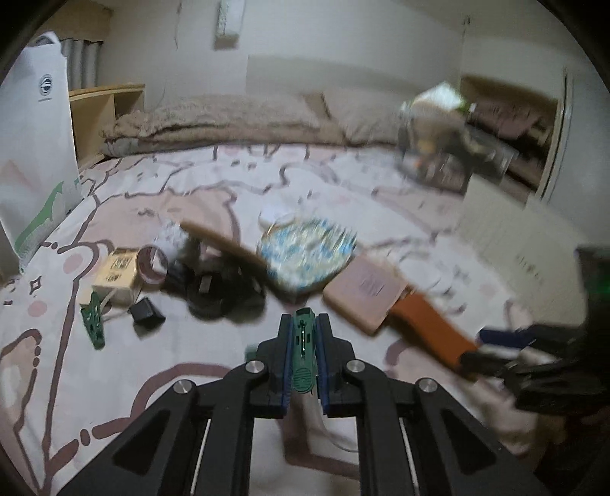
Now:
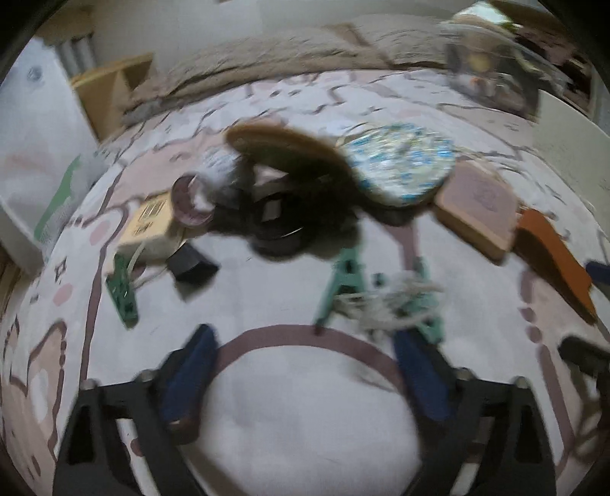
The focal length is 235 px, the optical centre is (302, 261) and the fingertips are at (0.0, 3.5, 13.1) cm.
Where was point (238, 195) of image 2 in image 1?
[184, 270]
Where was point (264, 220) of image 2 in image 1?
[198, 291]
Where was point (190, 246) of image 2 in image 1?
[148, 300]
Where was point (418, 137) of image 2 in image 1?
[326, 234]
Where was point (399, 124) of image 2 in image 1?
[315, 221]
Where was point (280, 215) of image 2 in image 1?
[209, 291]
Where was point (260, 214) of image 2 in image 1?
[197, 286]
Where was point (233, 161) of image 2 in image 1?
[184, 240]
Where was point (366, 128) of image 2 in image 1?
[293, 219]
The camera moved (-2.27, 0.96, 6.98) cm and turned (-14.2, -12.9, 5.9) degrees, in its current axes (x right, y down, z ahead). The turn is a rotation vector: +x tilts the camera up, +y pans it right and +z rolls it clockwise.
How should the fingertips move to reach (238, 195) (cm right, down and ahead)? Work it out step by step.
In image 1: (184, 270)
Lens distortion: too large to triangulate
Depth ≈ 16.2 cm
Right of the camera ≈ -4.7 cm
Down from the camera ≈ -4.8 cm
From the fingertips = (right, down, depth) − fingertips = (-4.7, -4.8, 16.2) − (0.0, 3.5, 13.1) = (-4.7, -8.3, 3.1) cm
Would closing now pinch that exact spot? no
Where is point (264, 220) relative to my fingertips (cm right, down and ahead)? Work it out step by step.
In image 1: (198, 291)
Lens distortion: too large to triangulate
Depth ≈ 15.2 cm
Right of the camera = (x − centre x) × depth ÷ focal length = (264 − 302) × 15.2 ÷ 235 = -2.5 cm
Down from the camera = (y − centre y) × depth ÷ focal length = (220 − 261) × 15.2 ÷ 235 = -2.7 cm
From the fingertips = (right, down, depth) − fingertips = (-2.5, -2.7, 15.2) − (0.0, 3.5, 13.1) = (-2.5, -6.2, 2.1) cm
Would closing now pinch that exact spot? no
